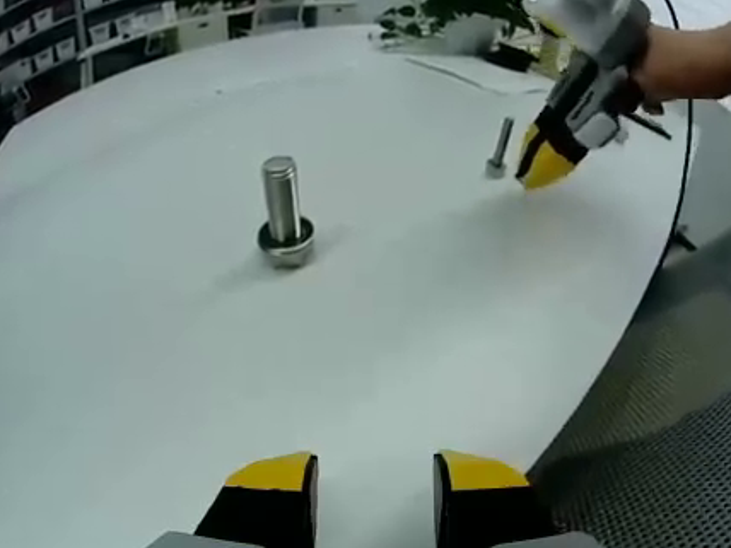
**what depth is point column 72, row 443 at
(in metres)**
~0.132 m

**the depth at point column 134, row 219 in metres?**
~0.262 m

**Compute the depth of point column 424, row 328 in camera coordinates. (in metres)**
~0.201 m

